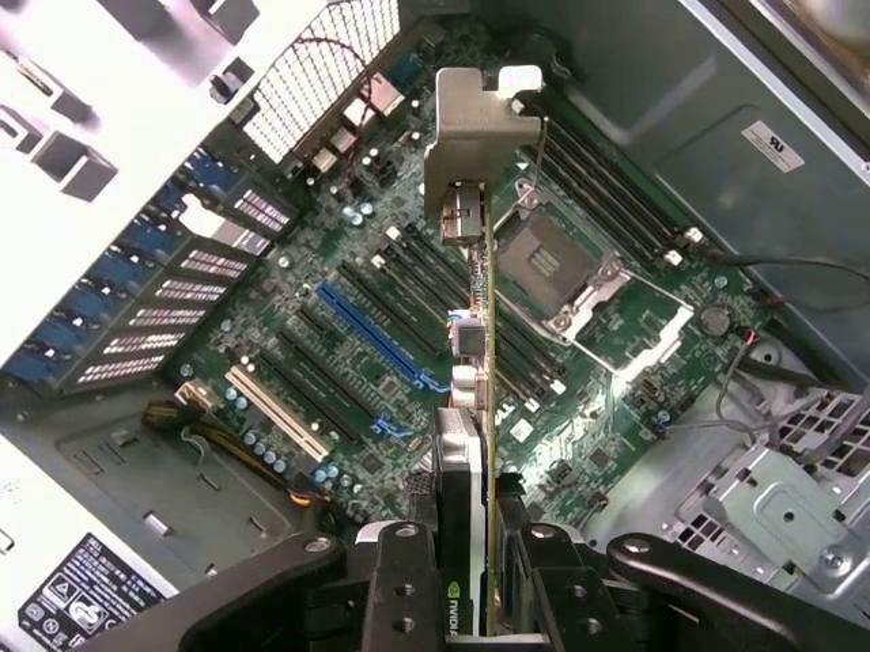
[request] What distance separates the motherboard from the camera in m?
[reply] 0.366 metres
[request] What distance separates the square processor socket from the camera in m?
[reply] 0.364 metres
[request] Judging by the image, how wide do you think the square processor socket is in m?
[reply] 0.057 metres
